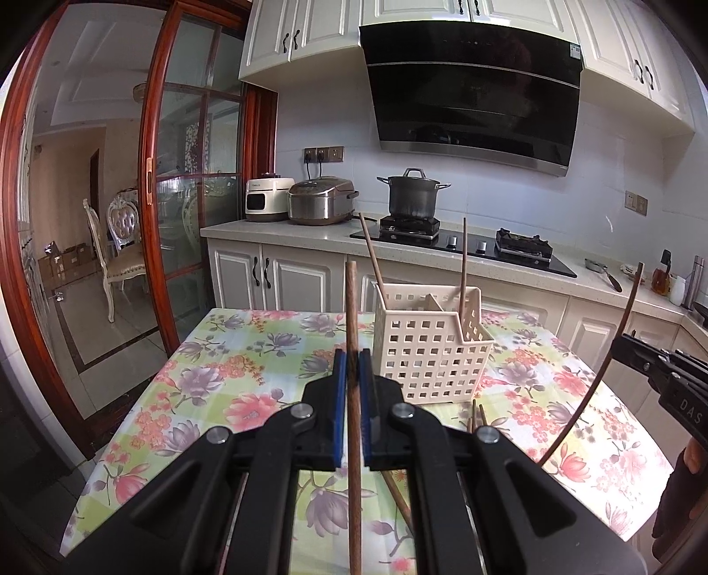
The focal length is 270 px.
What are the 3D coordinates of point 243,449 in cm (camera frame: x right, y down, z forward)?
(-3.2, 4.6, 6.5)

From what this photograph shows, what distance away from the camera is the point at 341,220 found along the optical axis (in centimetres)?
126.0

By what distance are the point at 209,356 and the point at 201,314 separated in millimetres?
1262

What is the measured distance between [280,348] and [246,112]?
158.9 cm

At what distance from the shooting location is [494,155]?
99.2 cm

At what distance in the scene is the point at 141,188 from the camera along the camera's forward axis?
90.9 cm

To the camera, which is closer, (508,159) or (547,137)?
(547,137)

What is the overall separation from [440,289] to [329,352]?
0.719 feet

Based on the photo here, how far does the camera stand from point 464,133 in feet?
3.21

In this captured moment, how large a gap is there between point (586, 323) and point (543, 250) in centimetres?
31.4

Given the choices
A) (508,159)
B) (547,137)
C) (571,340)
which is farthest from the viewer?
(508,159)

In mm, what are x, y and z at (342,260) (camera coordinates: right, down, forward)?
(-34, -104, 932)

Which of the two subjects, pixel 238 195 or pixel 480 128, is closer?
pixel 480 128

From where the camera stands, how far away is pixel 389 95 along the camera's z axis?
0.96m

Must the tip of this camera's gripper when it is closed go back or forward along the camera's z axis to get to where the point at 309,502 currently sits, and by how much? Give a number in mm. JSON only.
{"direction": "forward", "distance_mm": 78}

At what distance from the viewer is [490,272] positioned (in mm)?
717

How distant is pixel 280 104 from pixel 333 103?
40.1 centimetres

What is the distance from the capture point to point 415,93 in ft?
3.01

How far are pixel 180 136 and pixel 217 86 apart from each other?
40.1 centimetres

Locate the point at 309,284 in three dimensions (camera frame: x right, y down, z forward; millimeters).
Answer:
(-161, -25, 1026)

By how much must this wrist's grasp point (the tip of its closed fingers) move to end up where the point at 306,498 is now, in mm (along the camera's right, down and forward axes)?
(-46, 174, 83)

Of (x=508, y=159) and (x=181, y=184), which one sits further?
(x=181, y=184)

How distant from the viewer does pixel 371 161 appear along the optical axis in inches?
52.41

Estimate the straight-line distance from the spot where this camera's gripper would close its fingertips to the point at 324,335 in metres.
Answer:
0.39

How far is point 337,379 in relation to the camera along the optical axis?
0.10 m

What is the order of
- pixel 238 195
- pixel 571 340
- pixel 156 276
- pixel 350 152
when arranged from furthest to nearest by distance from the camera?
pixel 238 195 > pixel 350 152 > pixel 156 276 > pixel 571 340

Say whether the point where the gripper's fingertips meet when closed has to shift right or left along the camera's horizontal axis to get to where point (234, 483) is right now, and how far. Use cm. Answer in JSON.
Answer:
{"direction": "left", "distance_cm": 3.2}
